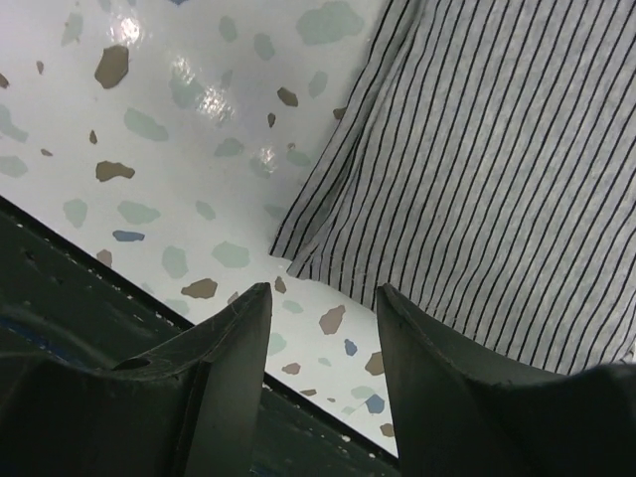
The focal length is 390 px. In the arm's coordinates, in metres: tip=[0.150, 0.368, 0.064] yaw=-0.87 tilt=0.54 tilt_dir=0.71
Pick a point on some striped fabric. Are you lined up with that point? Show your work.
Striped fabric: pixel (471, 184)
Spot straight below the gripper: (324, 243)
Gap right in the image: about 0.072 m
Gap up in the image: about 0.031 m
Image right, in the arm's axes = (cos(yaw), sin(yaw)) = (cos(-0.87), sin(-0.87)) = (0.645, -0.764)
Image up, in the arm's axes = (-sin(yaw), cos(yaw)) = (0.764, 0.645)
Move = gap right * image right + gap up * image up = 0.072 * (0.645, -0.764) + 0.031 * (0.764, 0.645) = (0.070, -0.035) m
Target = tip + move = (0.150, 0.368) + (0.070, -0.035) = (0.220, 0.333) m
Length of the move = sqrt(0.070^2 + (-0.035)^2) = 0.078 m
Lined up (within 0.02 m)? 0.078 >= 0.02, so no
